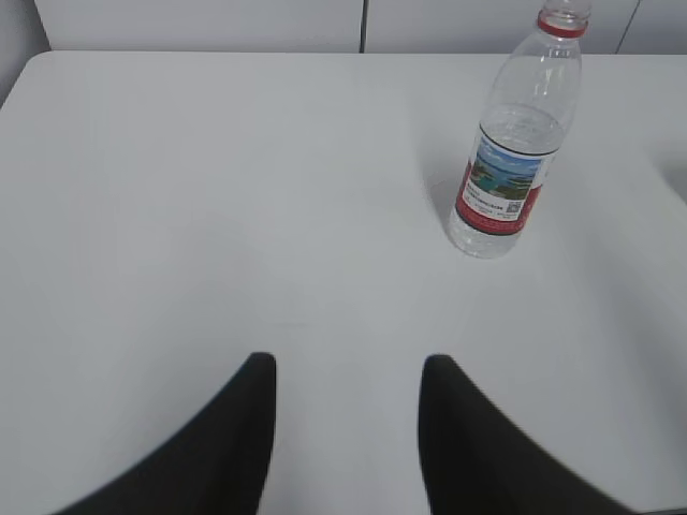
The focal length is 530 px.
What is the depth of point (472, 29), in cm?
71.9
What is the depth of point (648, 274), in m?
0.47
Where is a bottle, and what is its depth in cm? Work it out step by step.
Position in the image: (514, 149)
Endpoints: (484, 110), (563, 141)
Size in the image = sqrt((563 - 484)^2 + (141 - 110)^2) = 85 px
Physical size ≈ 6.0 cm
Distance from the camera = focal length * physical size / size in the image = 530 * 6.0 / 85 = 37.4 cm
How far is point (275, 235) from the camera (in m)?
0.47
